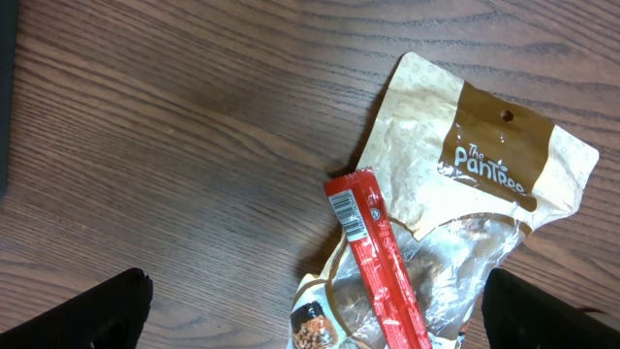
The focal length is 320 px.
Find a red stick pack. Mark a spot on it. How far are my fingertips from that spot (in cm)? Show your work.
Where the fingertips would meet: pixel (308, 286), depth: about 9.5 cm
Red stick pack: pixel (354, 193), depth: about 20.2 cm
Forward = object depth - fingertip depth = 20.2 - 9.5 = 10.7 cm
Right of the fingertips: about 2.8 cm
Down from the fingertips: about -2.2 cm
Distance = sqrt(forward^2 + right^2 + down^2) = sqrt(10.7^2 + 2.8^2 + (-2.2)^2) = 11.3 cm
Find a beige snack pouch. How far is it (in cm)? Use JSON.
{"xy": [482, 170], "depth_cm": 19.2}
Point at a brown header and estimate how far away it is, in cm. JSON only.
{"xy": [496, 142], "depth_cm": 19.3}
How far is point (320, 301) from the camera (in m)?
0.22
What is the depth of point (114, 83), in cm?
20.0
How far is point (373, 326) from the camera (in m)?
0.21
